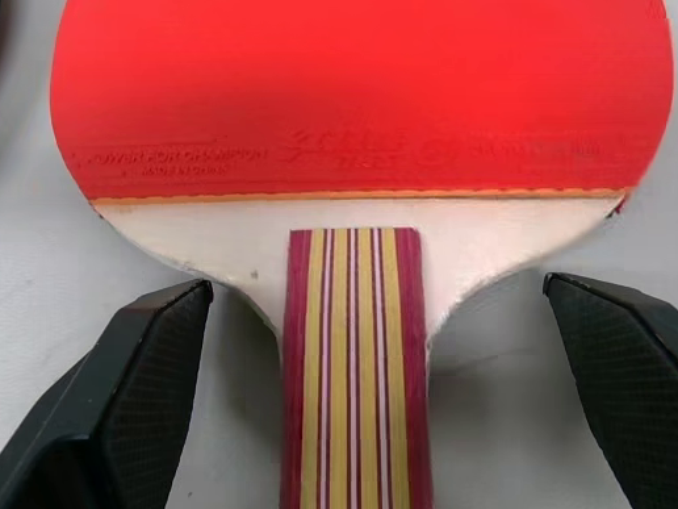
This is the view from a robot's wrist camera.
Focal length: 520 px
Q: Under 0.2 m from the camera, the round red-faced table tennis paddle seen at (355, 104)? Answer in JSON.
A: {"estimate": true}
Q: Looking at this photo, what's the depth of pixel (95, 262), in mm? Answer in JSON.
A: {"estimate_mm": 116}
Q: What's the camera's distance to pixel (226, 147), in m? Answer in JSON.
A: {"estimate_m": 0.108}
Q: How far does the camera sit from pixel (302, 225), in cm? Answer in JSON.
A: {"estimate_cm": 10.0}
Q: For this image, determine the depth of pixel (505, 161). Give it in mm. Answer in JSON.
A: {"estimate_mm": 103}
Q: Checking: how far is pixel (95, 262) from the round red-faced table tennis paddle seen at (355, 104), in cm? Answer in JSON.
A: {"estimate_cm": 6.8}
